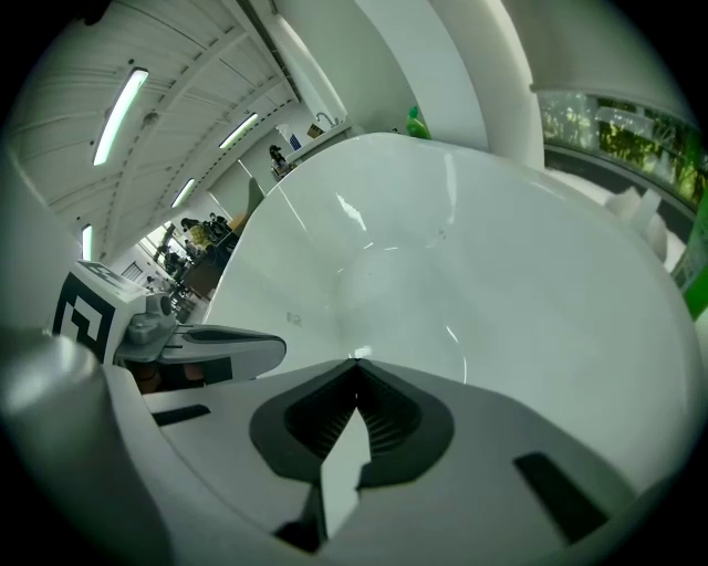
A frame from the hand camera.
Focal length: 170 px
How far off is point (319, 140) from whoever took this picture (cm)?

84.6 cm.

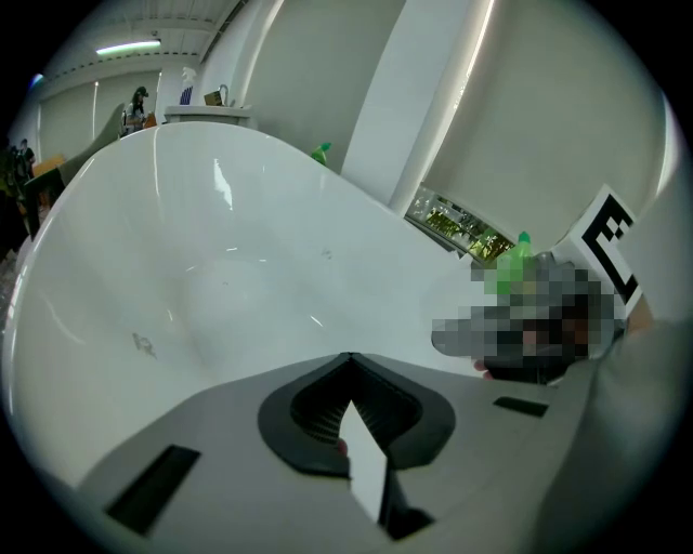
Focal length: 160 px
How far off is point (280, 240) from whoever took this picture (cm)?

61.7 cm.

